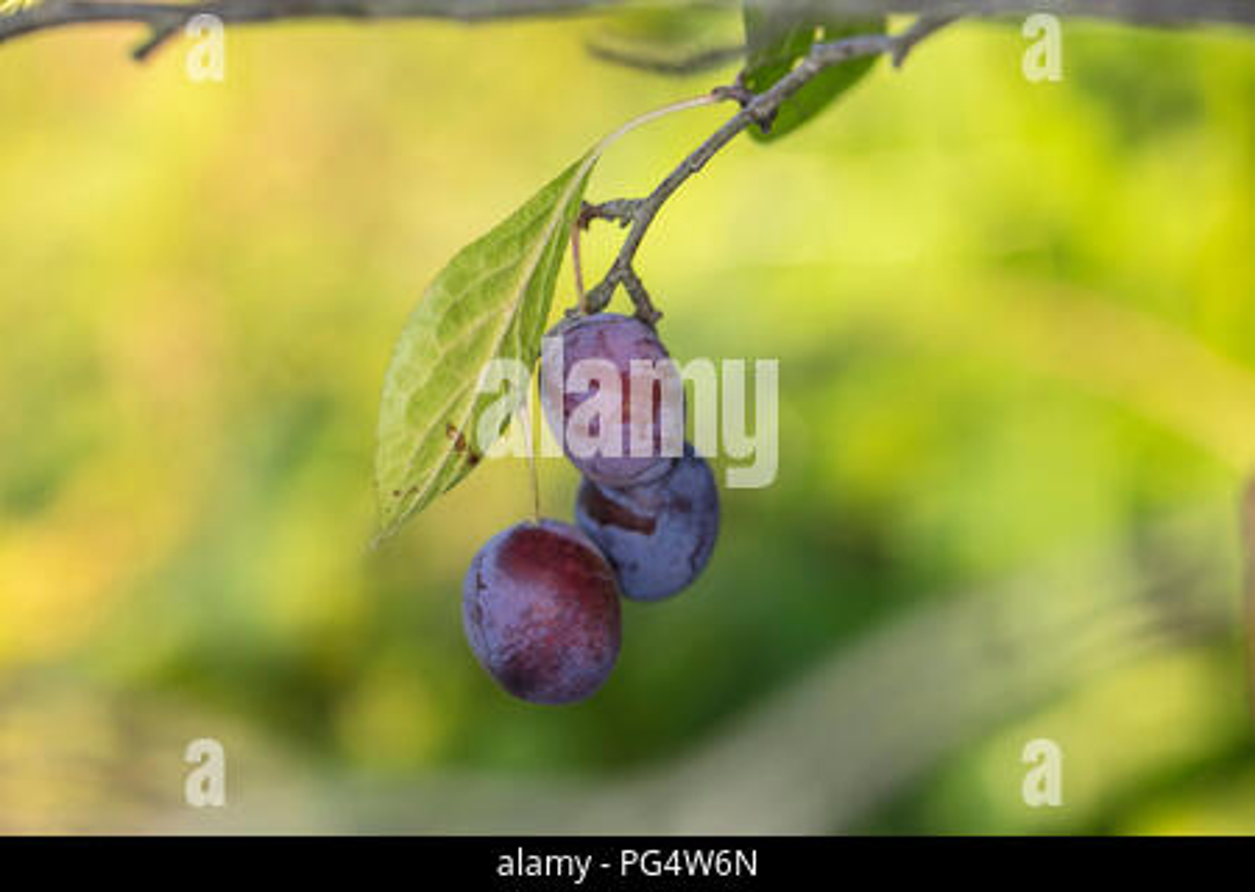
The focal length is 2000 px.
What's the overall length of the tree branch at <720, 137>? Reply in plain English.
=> Tip to tip, the tree branch at <720, 137> measures about 7.4 centimetres.
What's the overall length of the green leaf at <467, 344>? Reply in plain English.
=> Tip to tip, the green leaf at <467, 344> measures about 7.1 centimetres.
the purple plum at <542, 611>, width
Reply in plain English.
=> To grasp the purple plum at <542, 611>, the gripper must open about 2.8 centimetres.
